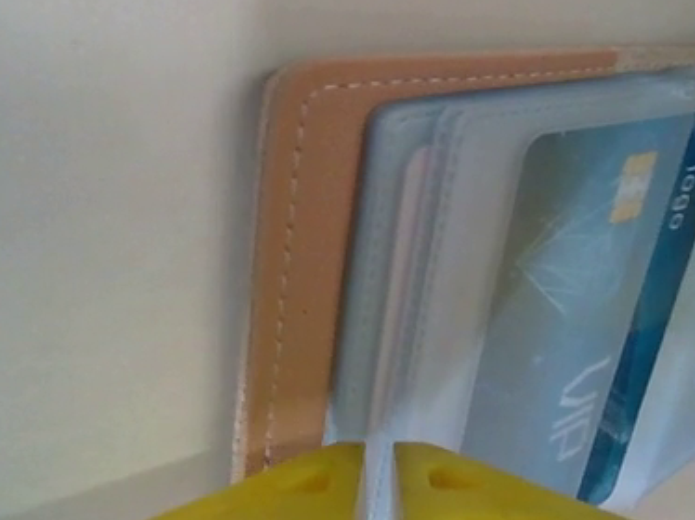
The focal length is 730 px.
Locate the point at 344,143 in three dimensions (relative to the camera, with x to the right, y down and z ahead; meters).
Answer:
(0.000, -0.013, 0.079)

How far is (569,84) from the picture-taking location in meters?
0.09

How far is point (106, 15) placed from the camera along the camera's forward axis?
0.207ft

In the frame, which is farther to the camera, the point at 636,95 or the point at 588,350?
the point at 588,350

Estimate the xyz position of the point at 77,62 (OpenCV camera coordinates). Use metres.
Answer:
(-0.024, -0.017, 0.064)

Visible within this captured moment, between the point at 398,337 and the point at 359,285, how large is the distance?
10 millimetres

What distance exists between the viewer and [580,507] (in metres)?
0.07

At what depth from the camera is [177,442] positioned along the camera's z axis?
9.1cm

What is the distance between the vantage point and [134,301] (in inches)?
3.08

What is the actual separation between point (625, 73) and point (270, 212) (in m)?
0.06

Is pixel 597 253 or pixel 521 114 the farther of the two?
pixel 597 253

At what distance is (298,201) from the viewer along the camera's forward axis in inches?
3.12

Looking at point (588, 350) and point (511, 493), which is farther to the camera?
point (588, 350)

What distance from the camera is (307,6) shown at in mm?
74

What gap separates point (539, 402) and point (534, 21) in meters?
0.06

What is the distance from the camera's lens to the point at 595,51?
0.10m

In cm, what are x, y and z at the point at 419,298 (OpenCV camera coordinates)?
(0.9, 0.5, 9.1)

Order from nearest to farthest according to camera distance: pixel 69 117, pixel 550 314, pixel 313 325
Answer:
pixel 69 117 < pixel 313 325 < pixel 550 314

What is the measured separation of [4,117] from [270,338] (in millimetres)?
38

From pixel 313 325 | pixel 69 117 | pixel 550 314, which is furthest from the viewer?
pixel 550 314

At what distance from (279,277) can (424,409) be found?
0.103 ft

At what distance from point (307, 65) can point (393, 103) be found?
0.43 inches

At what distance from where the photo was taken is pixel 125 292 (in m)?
0.08
